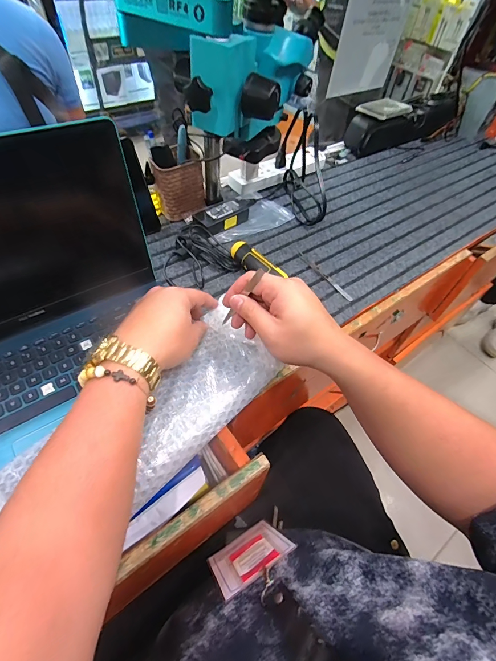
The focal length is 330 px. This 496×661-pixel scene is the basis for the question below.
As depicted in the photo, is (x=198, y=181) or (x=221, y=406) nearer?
(x=221, y=406)

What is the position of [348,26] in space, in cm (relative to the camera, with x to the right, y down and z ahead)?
(21.6, -65.2, 71.2)

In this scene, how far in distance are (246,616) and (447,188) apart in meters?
0.944

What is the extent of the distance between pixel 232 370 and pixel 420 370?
4.820 ft

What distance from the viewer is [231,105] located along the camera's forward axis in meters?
0.450

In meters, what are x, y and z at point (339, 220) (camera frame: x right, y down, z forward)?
(0.197, -0.236, 0.715)

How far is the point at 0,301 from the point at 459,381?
5.587ft

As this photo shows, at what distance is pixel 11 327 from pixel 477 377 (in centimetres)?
170.3

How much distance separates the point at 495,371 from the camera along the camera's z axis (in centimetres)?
144.0

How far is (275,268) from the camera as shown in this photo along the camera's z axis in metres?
0.550

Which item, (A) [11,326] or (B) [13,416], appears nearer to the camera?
(B) [13,416]

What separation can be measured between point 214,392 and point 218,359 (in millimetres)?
45

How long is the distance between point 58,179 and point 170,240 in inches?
7.95

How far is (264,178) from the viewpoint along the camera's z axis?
737 millimetres

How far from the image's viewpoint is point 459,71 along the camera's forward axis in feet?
3.126

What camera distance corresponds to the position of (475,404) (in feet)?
4.889

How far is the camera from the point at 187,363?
1.360 feet

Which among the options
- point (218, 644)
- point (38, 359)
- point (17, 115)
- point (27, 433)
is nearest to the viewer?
point (218, 644)

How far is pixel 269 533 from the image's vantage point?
0.444m

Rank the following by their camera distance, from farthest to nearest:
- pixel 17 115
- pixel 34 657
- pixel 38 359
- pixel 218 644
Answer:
1. pixel 17 115
2. pixel 38 359
3. pixel 218 644
4. pixel 34 657

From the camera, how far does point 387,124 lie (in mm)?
862

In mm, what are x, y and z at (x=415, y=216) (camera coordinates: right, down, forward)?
(379, -257, 750)

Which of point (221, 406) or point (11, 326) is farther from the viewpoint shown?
point (11, 326)
